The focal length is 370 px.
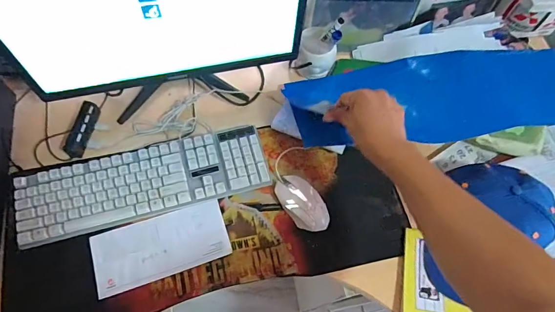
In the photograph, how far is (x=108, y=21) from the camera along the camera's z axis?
554 mm

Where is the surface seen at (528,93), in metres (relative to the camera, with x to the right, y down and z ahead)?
(0.594, -0.148, 0.883)

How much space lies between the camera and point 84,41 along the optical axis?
0.579m

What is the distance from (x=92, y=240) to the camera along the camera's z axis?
62.5cm

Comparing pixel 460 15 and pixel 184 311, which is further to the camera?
pixel 184 311

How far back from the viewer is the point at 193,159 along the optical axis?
0.680m

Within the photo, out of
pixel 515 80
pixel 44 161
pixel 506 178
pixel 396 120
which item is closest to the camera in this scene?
pixel 396 120

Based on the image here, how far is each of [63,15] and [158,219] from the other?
34.4cm

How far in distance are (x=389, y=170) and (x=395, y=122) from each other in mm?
75

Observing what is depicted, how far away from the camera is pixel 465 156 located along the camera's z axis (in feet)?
2.400

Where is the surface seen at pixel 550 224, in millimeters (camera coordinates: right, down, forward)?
(411, 104, 562)

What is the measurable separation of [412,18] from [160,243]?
0.651 m

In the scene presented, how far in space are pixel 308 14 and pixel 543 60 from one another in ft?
1.846

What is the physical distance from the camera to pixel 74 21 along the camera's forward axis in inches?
21.38

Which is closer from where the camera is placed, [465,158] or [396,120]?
[396,120]

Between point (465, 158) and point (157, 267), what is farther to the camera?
point (465, 158)

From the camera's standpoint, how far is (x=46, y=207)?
0.628 meters

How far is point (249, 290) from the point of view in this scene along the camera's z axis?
1.316 metres

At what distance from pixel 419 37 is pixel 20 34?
72.6 centimetres

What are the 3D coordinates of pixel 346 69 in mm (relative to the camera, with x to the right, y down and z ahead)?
(153, -191, 823)

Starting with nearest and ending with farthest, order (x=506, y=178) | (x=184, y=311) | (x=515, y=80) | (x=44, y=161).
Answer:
1. (x=506, y=178)
2. (x=44, y=161)
3. (x=515, y=80)
4. (x=184, y=311)

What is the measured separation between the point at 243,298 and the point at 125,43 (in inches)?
39.30

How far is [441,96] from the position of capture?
3.324 feet
